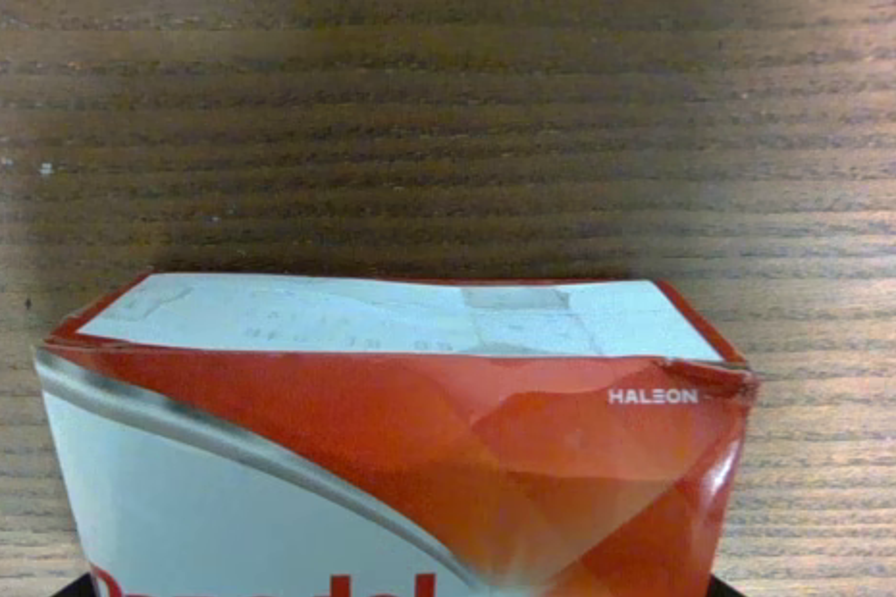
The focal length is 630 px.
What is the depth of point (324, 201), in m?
0.08
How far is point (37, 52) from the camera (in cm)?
7.8
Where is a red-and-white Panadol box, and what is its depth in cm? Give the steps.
Pixel: (399, 470)
Edge pixels: (66, 483), (729, 483)
Size in pixels = 729 - 66 = 663 px
True size ≈ 6.6 cm
Depth = focal length * true size / size in pixels = 630 * 6.6 / 663 = 6.3 cm
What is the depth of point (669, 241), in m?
0.09
